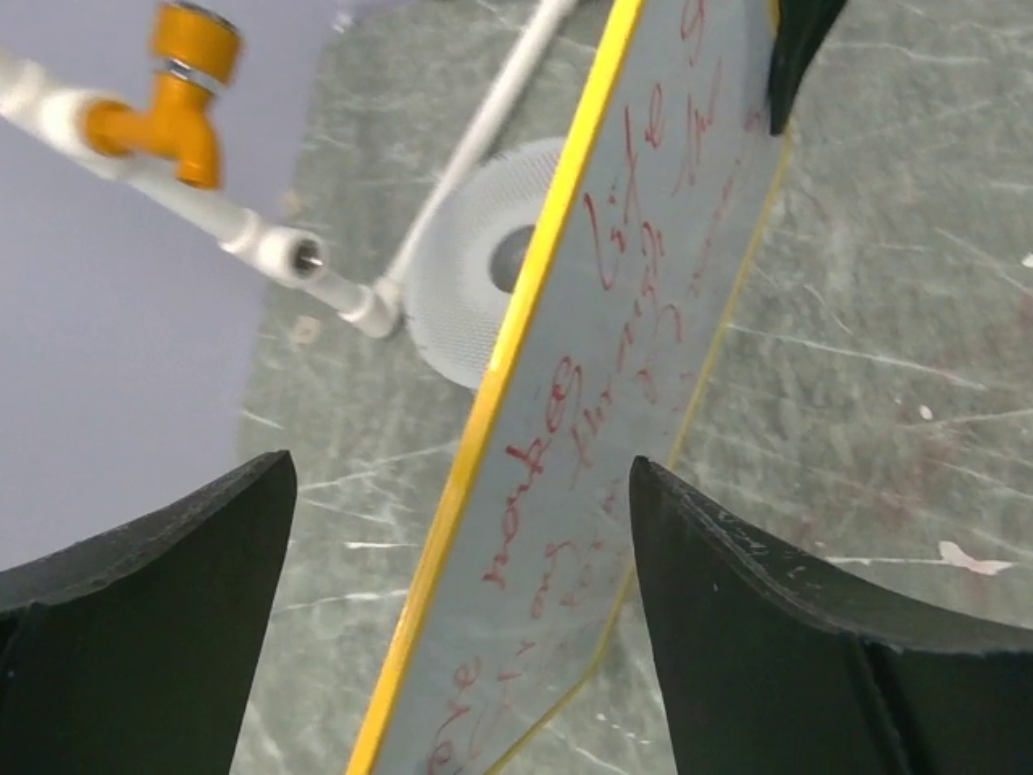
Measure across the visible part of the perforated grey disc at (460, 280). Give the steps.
Real size: about 17.6 cm
Edges: (431, 366), (505, 152)
Size in the image = sqrt((505 - 431)^2 + (366 - 152)^2) = 226 px
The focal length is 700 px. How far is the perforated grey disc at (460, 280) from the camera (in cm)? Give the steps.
Depth = focal length * real size / size in the image = 700 * 17.6 / 226 = 54.5 cm
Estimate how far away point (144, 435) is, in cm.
60.1
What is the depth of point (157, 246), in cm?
62.7
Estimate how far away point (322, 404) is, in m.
0.631
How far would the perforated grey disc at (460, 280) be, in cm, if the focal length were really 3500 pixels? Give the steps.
Depth = focal length * real size / size in the image = 3500 * 17.6 / 226 = 272.6 cm
